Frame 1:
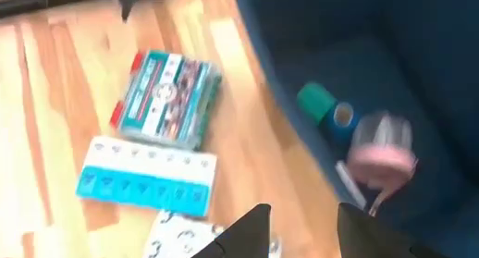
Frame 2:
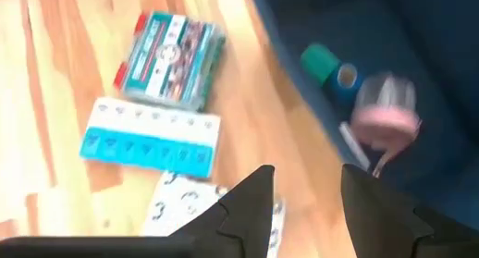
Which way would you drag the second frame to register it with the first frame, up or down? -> Down
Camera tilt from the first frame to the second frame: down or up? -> Down
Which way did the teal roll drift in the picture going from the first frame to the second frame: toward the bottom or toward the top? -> Toward the top
